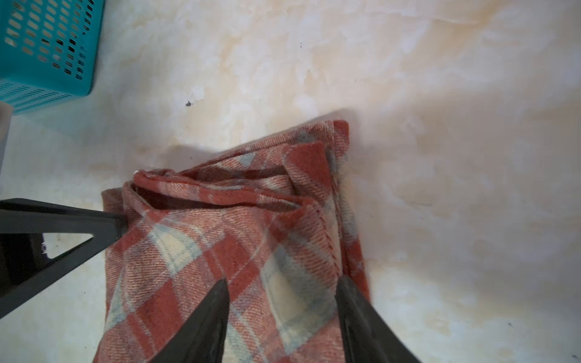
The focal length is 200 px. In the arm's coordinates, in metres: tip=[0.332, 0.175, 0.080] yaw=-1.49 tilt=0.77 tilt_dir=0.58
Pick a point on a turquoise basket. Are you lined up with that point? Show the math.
Turquoise basket: pixel (47, 47)
Where the gripper would land, going straight down: (317, 259)
Offset right in the image ≈ -0.330 m
Offset up in the image ≈ 0.232 m
Image right, in the arm's axes = (cos(yaw), sin(yaw)) = (cos(-1.49), sin(-1.49)) = (0.081, -0.997)
Image up, in the arm's axes = (-sin(yaw), cos(yaw)) = (0.997, 0.081)
Move = offset right × image right + offset up × image up = -0.330 × (0.081, -0.997) + 0.232 × (0.997, 0.081) = (0.205, 0.348) m
New position = tip + move = (0.332, 0.175) + (0.205, 0.348) = (0.537, 0.523) m
Distance to move = √(0.205² + 0.348²) = 0.404 m
Lined up (within 0.02 m)? 0.404 ≥ 0.02, so no
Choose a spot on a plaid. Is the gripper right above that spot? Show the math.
Plaid: pixel (235, 245)
Where the gripper would land, going straight down: (317, 259)
Offset right in the image ≈ -0.054 m
Offset up in the image ≈ 0.011 m
Image right, in the arm's axes = (cos(yaw), sin(yaw)) = (cos(-1.49), sin(-1.49)) = (0.081, -0.997)
Image up, in the arm's axes = (-sin(yaw), cos(yaw)) = (0.997, 0.081)
Move = offset right × image right + offset up × image up = -0.054 × (0.081, -0.997) + 0.011 × (0.997, 0.081) = (0.007, 0.055) m
New position = tip + move = (0.332, 0.175) + (0.007, 0.055) = (0.339, 0.230) m
Distance to move = √(0.007² + 0.055²) = 0.055 m
Lined up (within 0.02 m)? 0.055 ≥ 0.02, so no
